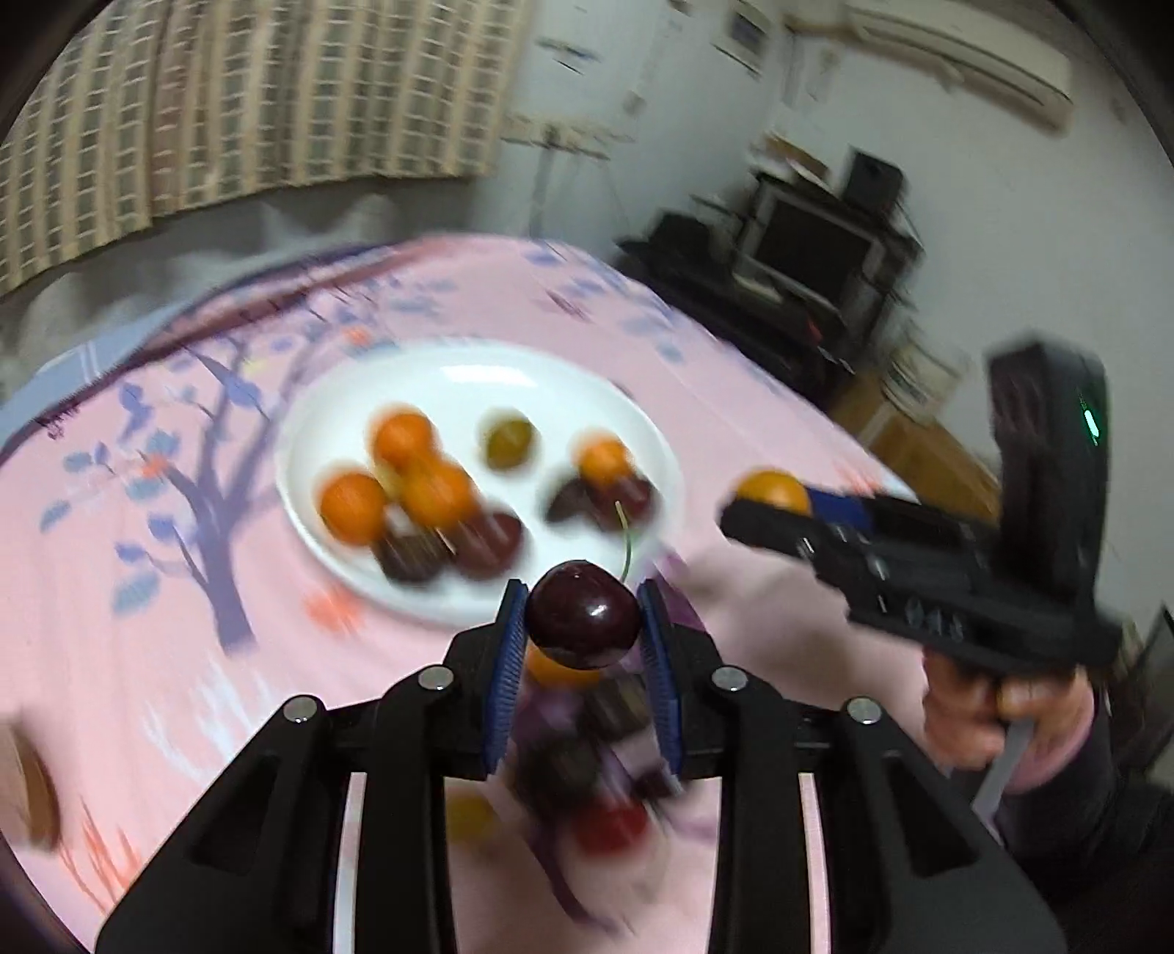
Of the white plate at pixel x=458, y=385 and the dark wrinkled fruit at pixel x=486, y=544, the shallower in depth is the dark wrinkled fruit.
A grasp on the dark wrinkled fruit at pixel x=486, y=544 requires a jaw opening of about 3.6 centimetres.
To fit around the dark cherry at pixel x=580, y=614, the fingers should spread 2.9 centimetres.
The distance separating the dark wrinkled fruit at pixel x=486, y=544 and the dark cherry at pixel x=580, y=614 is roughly 11.3 centimetres.
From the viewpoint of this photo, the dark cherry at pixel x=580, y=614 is 10.5 centimetres away.
